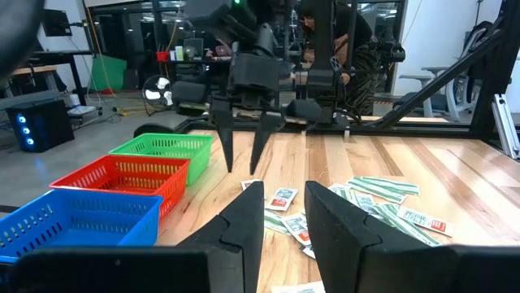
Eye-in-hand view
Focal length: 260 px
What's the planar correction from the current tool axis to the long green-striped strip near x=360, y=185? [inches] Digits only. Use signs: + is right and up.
(6.0, -5.9)
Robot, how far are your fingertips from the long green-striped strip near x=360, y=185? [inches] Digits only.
14.2
